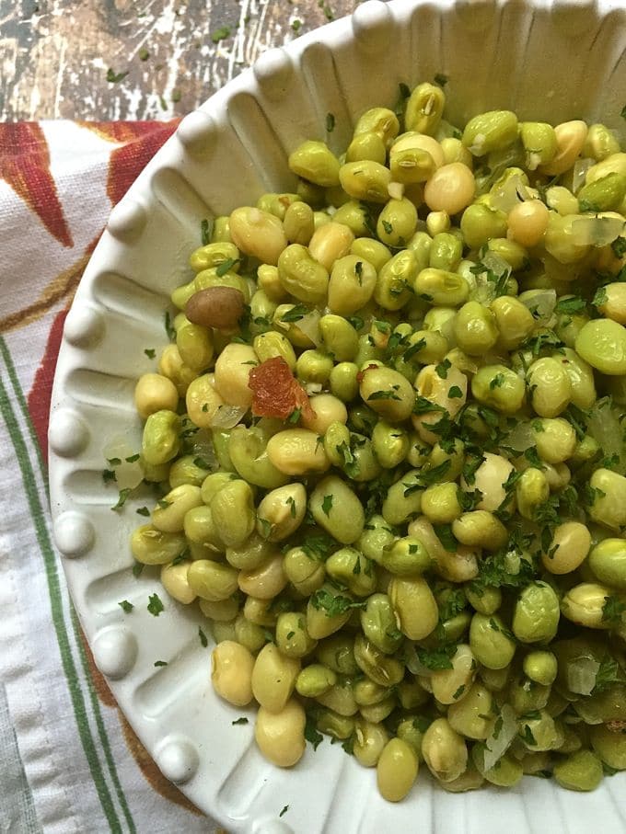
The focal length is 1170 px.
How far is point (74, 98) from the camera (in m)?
0.32
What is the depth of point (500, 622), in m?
0.23
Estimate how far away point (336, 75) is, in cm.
25.5
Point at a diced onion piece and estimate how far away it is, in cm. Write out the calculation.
Location: (500, 736)
Opposite edges: (486, 771), (512, 707)
Apparent size = √((512 - 486)² + (771 - 707)²) = 69 px
Actual size ≈ 1.4 cm
Depth = focal length · actual size / apparent size = 1170 · 1.4 / 69 = 23.7 cm
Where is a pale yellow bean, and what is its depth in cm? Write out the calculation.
Location: (235, 373)
Opposite edges: (233, 405), (237, 344)
Apparent size = √((237 - 233)² + (405 - 344)²) = 61 px
Actual size ≈ 1.2 cm
Depth = focal length · actual size / apparent size = 1170 · 1.2 / 61 = 23.0 cm
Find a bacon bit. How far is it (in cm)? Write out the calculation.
Location: (277, 391)
Opposite edges: (256, 366), (309, 418)
Apparent size = √((309 - 256)² + (418 - 366)²) = 74 px
Actual size ≈ 1.5 cm
Depth = focal length · actual size / apparent size = 1170 · 1.5 / 74 = 23.7 cm
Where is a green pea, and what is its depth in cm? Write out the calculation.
Location: (234, 512)
Opposite edges: (234, 481), (234, 544)
Apparent size = 544 - 481 = 63 px
Actual size ≈ 1.3 cm
Depth = focal length · actual size / apparent size = 1170 · 1.3 / 63 = 24.1 cm
